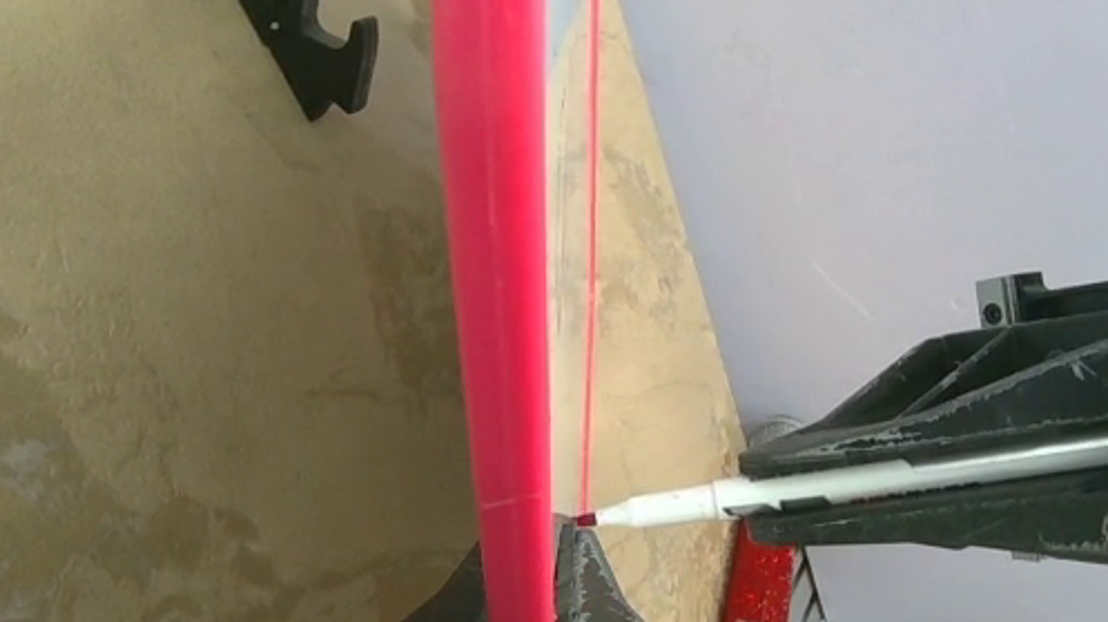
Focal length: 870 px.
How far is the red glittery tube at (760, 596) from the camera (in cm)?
56.1
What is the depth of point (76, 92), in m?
0.222
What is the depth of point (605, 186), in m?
0.543
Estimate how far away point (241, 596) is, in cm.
23.3
